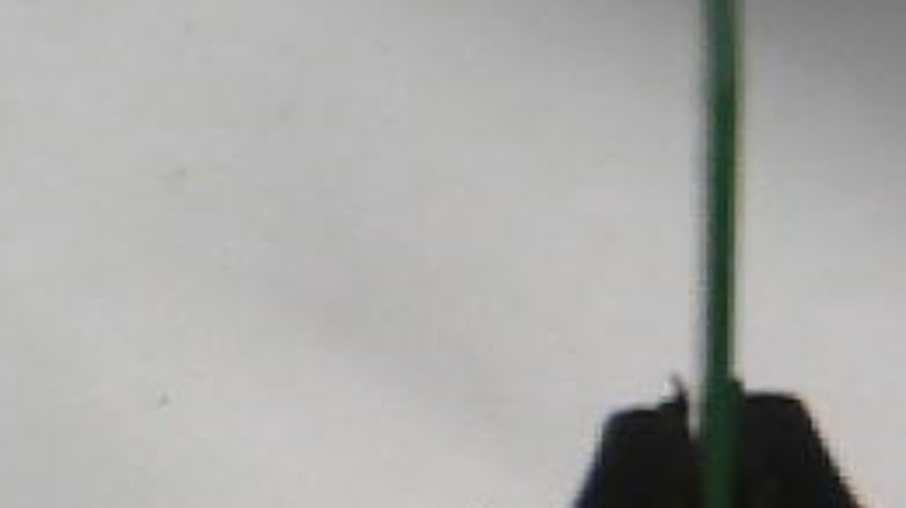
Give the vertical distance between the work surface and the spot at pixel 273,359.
Measured up from the work surface, the spot at pixel 273,359 is at 0 millimeters.
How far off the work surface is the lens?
The camera is 350 millimeters above the work surface.
